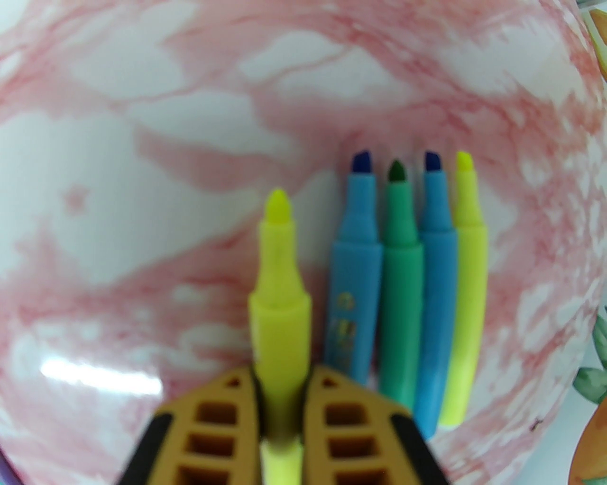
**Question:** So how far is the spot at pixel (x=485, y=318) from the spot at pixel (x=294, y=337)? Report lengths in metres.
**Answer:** 0.101 meters

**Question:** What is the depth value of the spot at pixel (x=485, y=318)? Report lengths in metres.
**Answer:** 0.117 meters

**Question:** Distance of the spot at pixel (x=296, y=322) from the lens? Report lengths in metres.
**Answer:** 0.071 meters

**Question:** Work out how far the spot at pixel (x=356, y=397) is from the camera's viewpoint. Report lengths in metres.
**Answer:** 0.067 meters

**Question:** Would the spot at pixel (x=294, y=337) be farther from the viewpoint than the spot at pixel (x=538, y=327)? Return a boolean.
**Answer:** False

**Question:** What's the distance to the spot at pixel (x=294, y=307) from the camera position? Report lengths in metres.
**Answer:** 0.071 meters

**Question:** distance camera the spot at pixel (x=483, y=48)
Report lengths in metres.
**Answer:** 0.102 meters

